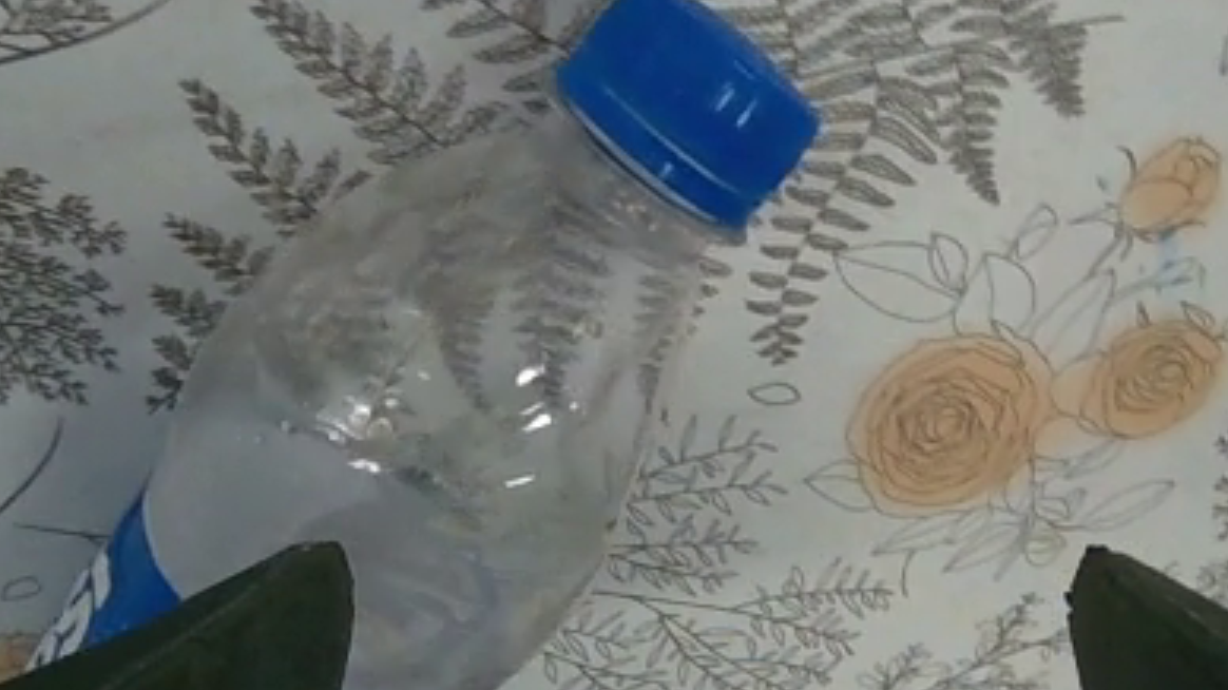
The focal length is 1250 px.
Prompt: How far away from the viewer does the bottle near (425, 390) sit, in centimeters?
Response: 16.2 centimeters.

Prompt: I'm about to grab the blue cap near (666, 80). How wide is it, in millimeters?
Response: 19 millimeters.

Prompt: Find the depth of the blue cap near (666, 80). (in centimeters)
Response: 14.3 centimeters.

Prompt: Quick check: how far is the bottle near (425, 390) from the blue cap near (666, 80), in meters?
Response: 0.051 meters.

